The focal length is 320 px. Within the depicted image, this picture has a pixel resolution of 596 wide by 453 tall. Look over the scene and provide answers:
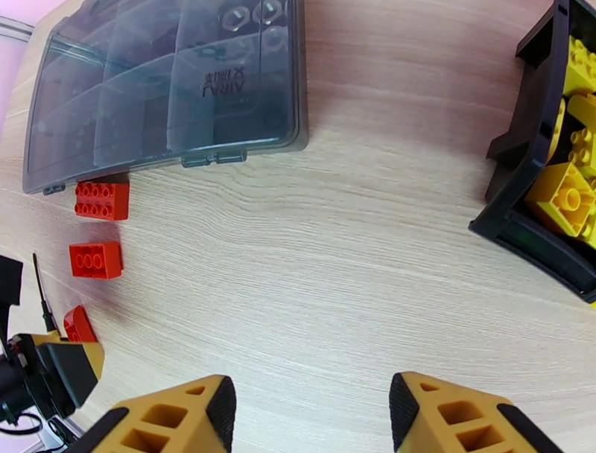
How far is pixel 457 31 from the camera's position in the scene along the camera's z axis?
172 mm

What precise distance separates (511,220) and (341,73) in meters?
0.145

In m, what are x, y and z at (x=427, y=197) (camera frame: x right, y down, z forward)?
(0.078, -0.024, 0.192)

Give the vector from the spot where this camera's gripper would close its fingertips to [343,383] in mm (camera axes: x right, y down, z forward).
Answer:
(25, 62, 126)

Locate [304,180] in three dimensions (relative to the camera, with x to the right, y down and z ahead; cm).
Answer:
(-0.2, -3.6, 20.8)

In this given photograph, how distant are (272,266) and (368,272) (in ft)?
0.217

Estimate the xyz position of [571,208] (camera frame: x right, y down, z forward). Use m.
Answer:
(0.155, -0.015, 0.130)

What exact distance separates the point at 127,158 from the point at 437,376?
0.866 feet

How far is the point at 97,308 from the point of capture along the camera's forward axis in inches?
10.56

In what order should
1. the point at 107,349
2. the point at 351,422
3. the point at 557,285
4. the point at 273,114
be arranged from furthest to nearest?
the point at 107,349 > the point at 351,422 > the point at 557,285 > the point at 273,114

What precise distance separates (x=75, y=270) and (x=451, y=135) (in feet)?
1.136

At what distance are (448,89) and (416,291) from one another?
140mm

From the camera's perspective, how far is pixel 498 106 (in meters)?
0.173

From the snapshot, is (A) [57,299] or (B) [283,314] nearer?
(B) [283,314]

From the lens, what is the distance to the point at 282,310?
0.723 feet

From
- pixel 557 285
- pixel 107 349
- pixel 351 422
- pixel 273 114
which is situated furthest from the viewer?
pixel 107 349

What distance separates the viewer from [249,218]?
0.219 meters

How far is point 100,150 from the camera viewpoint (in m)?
0.178

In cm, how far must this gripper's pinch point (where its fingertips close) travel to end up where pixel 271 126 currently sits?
12.1

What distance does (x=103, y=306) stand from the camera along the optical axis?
0.869 feet

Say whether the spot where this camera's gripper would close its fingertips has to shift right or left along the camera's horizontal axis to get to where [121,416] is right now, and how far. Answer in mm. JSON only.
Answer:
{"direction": "left", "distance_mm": 49}

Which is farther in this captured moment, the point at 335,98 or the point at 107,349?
the point at 107,349

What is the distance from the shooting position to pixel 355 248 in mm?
205

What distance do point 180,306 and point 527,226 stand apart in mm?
255

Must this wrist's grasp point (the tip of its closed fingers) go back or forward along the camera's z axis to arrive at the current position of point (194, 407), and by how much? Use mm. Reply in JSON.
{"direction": "back", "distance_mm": 23}

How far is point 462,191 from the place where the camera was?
186mm

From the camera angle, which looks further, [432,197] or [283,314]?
[283,314]
